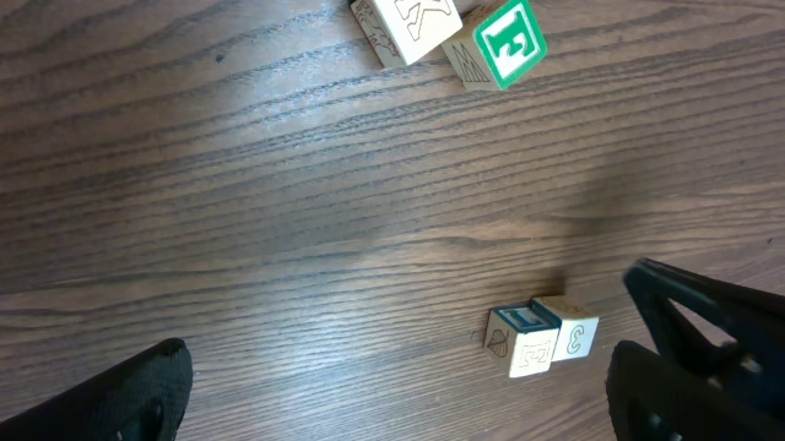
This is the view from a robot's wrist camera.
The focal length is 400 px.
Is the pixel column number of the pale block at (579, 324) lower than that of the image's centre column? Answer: no
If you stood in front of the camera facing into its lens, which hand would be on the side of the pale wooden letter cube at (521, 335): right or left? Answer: left
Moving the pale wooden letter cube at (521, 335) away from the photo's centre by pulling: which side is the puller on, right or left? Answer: right
